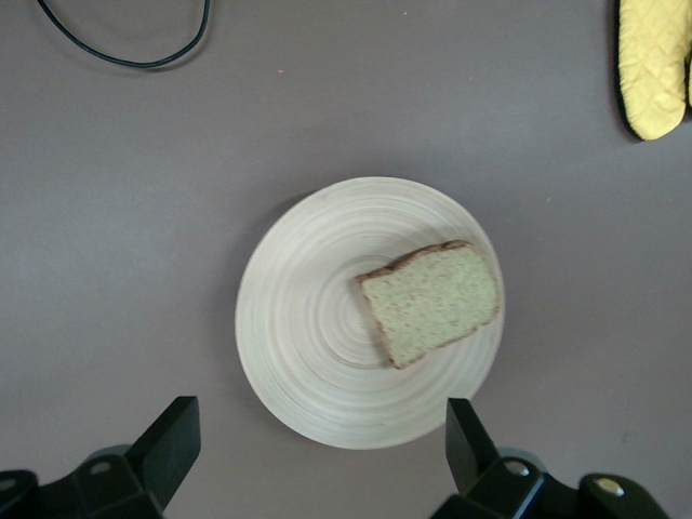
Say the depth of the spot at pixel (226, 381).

463 mm.

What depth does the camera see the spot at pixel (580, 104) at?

525 mm.

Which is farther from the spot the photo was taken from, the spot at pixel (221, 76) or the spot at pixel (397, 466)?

The spot at pixel (397, 466).

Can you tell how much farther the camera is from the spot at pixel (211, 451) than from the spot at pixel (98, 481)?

368 mm.

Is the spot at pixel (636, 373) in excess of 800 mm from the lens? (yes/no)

No.

